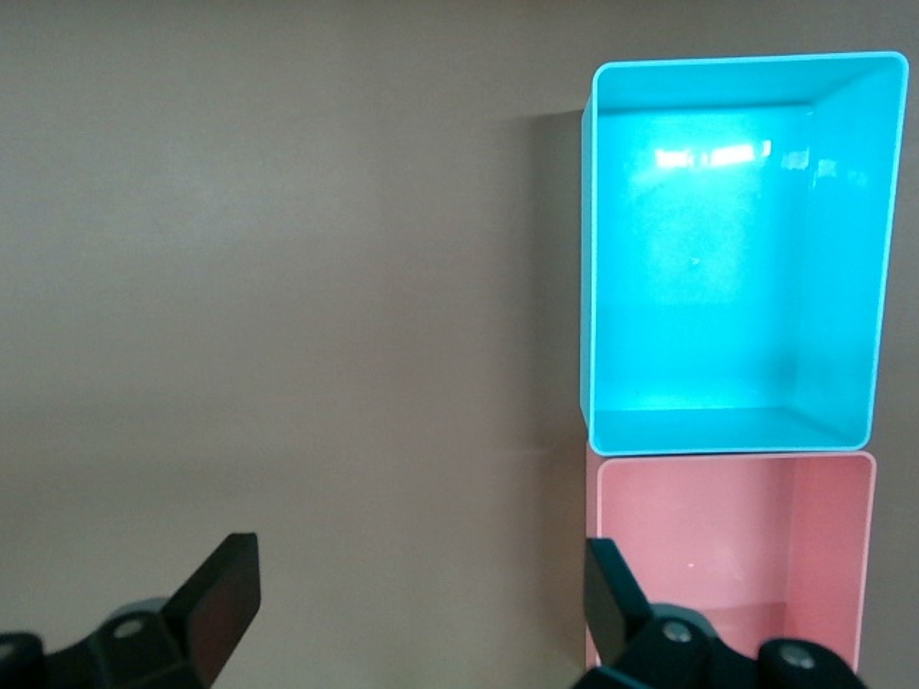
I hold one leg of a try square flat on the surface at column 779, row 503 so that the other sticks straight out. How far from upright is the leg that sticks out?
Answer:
0°
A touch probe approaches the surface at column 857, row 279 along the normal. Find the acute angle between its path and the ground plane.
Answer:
4°
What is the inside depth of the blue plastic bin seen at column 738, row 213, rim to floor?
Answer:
9.5 cm
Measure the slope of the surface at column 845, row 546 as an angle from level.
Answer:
86°
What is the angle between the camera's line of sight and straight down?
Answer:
9°
